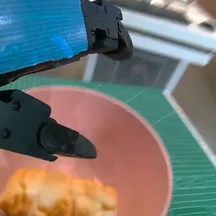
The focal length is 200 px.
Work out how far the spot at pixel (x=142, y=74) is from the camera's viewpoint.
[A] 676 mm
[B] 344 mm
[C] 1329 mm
C
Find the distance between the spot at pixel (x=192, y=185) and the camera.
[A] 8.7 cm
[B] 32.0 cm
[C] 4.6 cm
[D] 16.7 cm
B
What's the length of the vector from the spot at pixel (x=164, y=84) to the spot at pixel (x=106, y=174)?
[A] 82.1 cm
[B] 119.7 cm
B
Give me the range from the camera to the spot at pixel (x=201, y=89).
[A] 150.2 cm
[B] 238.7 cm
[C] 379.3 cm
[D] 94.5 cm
B
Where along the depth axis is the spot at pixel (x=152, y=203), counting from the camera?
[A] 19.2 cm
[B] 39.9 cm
A
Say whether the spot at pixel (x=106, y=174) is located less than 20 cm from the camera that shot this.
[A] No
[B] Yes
A
